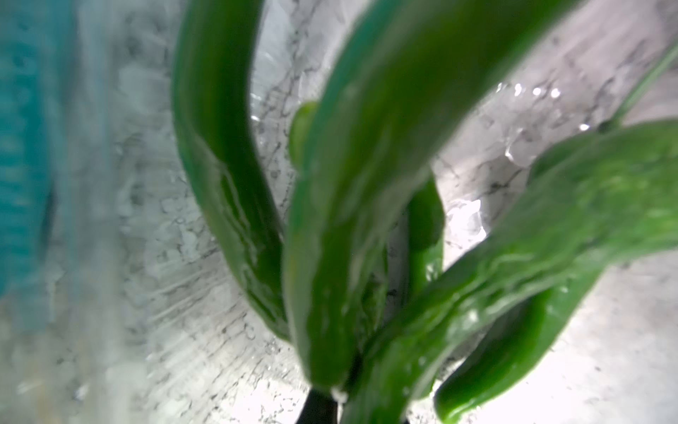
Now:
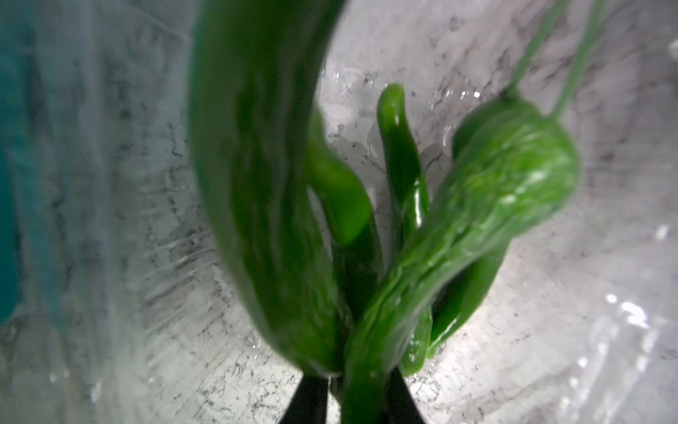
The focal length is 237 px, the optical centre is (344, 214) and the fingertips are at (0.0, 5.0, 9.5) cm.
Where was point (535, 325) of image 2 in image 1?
[621, 385]
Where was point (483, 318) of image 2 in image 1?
[553, 366]
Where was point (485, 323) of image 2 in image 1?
[555, 373]
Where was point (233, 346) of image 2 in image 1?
[252, 352]
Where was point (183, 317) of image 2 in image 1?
[202, 312]
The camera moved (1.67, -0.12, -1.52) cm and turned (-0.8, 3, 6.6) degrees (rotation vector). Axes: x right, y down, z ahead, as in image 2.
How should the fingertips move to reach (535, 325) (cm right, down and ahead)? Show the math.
Match in image 1: (621, 385)
Lens distortion: small
Without the rotation = (621, 385) rotated by (0.8, -3, -6.6) degrees = (607, 340)
Parallax in x = 607 - 535 = 72 px
Pixels from centre = 607 - 344 = 263 px
Depth = (focal length * move right - pixels from centre * move ahead) / parallax = (237 * 1.67 - 263 * (-1.52)) / 72 = (395.79 - (-399.76)) / 72 = 795.55 / 72 = 11.0 cm
Right of the camera: about 8.8 cm
Down from the camera: about 4.9 cm
Offset = (right, down, depth) - fingertips = (8.8, 4.9, 11.0) - (0.0, 5.0, 9.5) = (8.8, -0.1, 1.5) cm
Would closing now pinch that exact spot? no
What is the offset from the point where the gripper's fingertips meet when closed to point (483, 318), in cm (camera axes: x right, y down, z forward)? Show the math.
Match in image 1: (553, 366)
Lens distortion: small
Without the rotation = (553, 366) rotated by (0.8, -3, -6.6) degrees = (545, 332)
Parallax in x = 545 - 483 = 62 px
Pixels from centre = 545 - 344 = 201 px
Depth = (focal length * move right - pixels from centre * move ahead) / parallax = (237 * 1.67 - 201 * (-1.52)) / 62 = (395.79 - (-305.52)) / 62 = 701.31 / 62 = 11.3 cm
Right of the camera: about 6.6 cm
Down from the camera: about 4.6 cm
Offset = (right, down, depth) - fingertips = (6.6, 4.6, 11.3) - (0.0, 5.0, 9.5) = (6.6, -0.4, 1.8) cm
Would closing now pinch that exact spot? no
